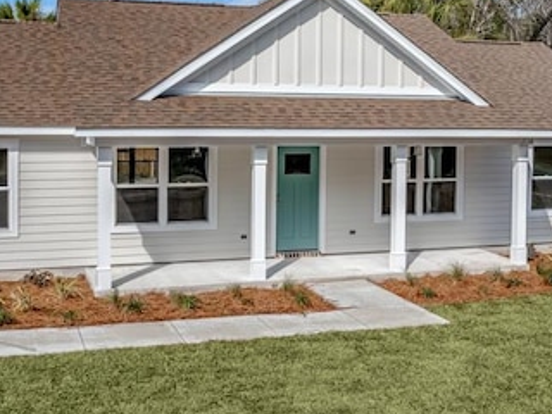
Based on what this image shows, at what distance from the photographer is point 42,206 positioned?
13222mm

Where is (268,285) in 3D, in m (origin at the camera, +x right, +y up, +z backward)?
(-0.13, -1.28, -12.62)

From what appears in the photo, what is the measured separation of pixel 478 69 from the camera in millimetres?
18038

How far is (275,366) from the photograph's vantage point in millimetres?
8723

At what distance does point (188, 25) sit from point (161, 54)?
1930 mm

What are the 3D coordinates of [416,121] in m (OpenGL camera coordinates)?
(2.46, 1.49, -13.78)

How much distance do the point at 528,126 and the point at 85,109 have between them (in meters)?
8.09

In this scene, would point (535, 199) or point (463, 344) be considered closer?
point (463, 344)

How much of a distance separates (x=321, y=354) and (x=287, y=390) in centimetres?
134

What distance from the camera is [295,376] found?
27.4 ft

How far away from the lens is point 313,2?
550 inches

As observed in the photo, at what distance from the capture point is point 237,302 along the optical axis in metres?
11.6

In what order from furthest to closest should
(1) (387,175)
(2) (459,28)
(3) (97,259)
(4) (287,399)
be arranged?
(2) (459,28) → (1) (387,175) → (3) (97,259) → (4) (287,399)

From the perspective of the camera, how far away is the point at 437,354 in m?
9.30

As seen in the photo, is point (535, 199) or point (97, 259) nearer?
point (97, 259)

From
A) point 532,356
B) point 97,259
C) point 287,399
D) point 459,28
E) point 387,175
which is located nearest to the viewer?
point 287,399

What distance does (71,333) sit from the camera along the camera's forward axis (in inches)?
391

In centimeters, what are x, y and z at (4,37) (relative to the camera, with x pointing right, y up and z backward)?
(-542, 338, -1539)

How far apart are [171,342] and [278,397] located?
2.34 metres

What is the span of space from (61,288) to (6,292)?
3.09 feet

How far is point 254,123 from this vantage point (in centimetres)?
1271

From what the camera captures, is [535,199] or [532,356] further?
[535,199]

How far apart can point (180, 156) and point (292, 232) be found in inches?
104
